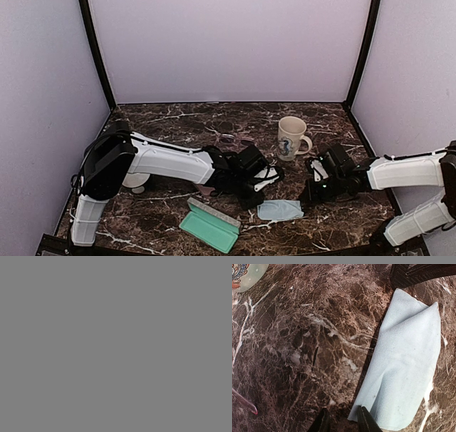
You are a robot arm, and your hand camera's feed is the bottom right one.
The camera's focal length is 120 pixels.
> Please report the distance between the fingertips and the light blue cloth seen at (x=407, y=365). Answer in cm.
About 7 centimeters.
